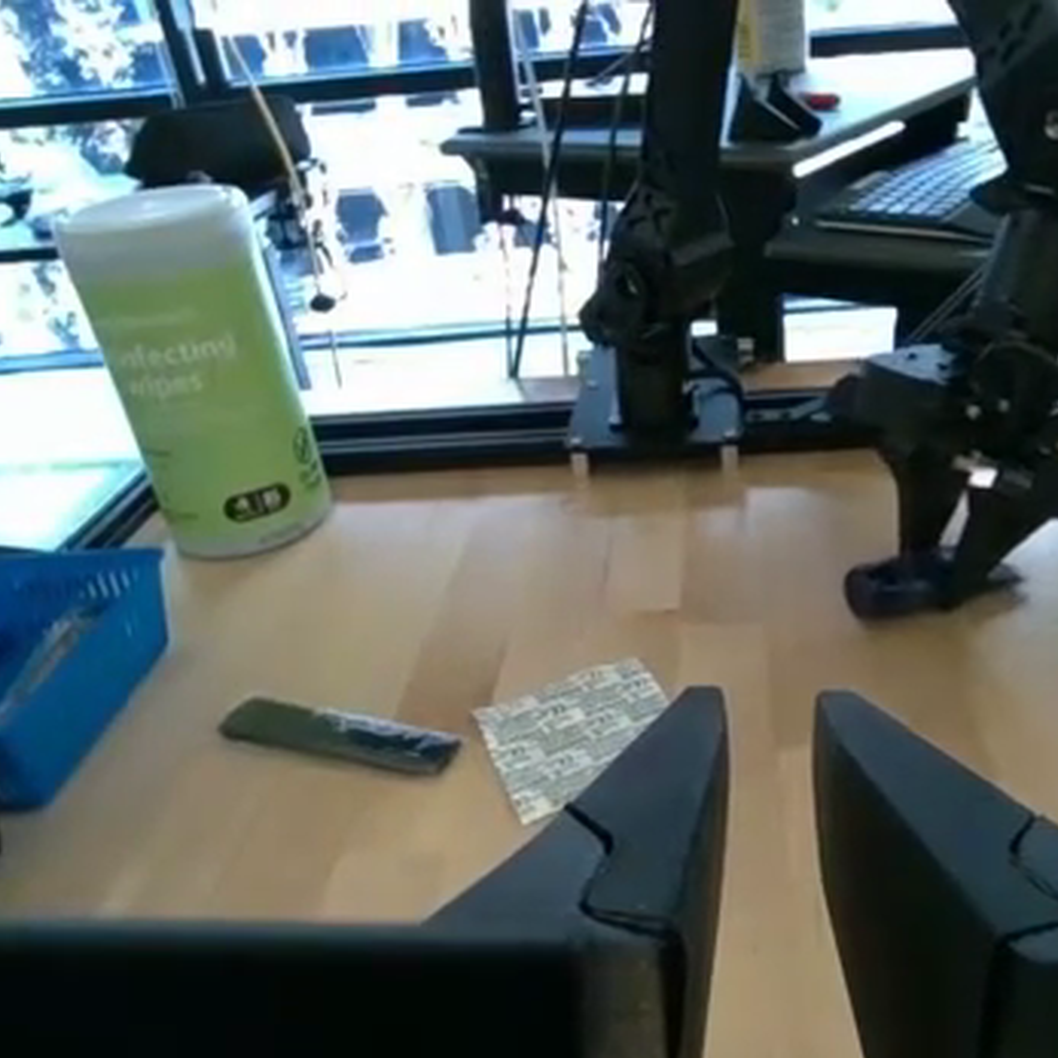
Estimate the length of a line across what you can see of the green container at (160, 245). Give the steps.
Actual size ≈ 10.6 cm
Edges: (119, 398), (291, 338)
Apparent size = √((291 - 119)² + (398 - 338)²) = 182 px
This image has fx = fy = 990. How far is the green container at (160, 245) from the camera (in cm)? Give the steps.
Depth = focal length · actual size / apparent size = 990 · 10.6 / 182 = 57.7 cm
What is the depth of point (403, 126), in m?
3.187
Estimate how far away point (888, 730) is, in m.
0.093
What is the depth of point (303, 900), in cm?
39.7
